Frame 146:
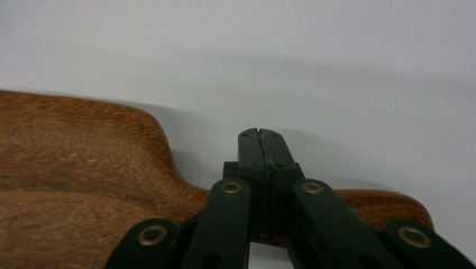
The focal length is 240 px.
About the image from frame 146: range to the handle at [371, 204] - 0.088 m.
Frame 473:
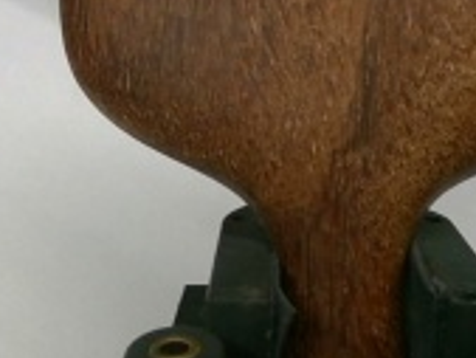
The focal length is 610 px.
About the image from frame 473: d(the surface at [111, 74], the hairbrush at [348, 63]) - 0.031 m.
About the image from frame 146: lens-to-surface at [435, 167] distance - 0.109 m.
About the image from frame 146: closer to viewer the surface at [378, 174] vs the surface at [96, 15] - The surface at [378, 174].
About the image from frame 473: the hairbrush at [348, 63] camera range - 0.073 m.
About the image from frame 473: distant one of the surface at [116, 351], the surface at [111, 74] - The surface at [116, 351].
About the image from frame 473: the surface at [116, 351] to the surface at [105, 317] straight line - 0.012 m.
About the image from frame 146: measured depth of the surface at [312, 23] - 0.138 m.
